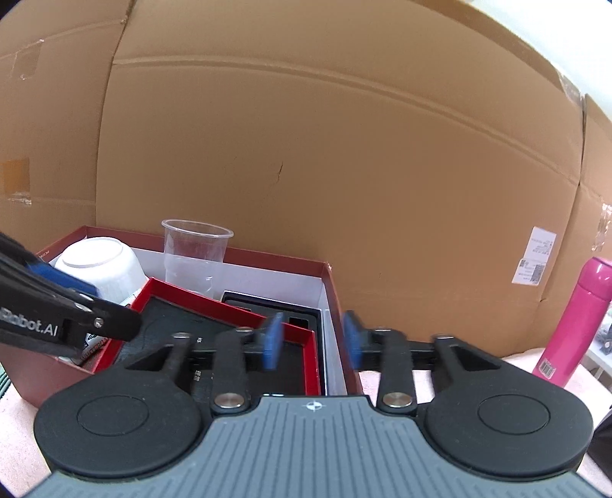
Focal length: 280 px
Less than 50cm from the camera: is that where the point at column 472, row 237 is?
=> Yes.
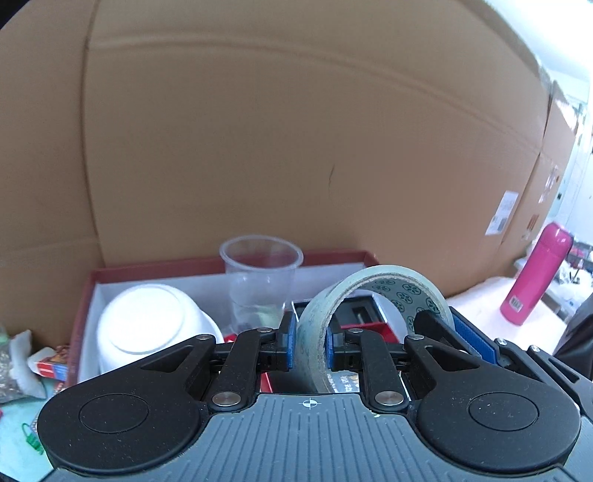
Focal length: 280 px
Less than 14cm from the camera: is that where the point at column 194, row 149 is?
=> No.
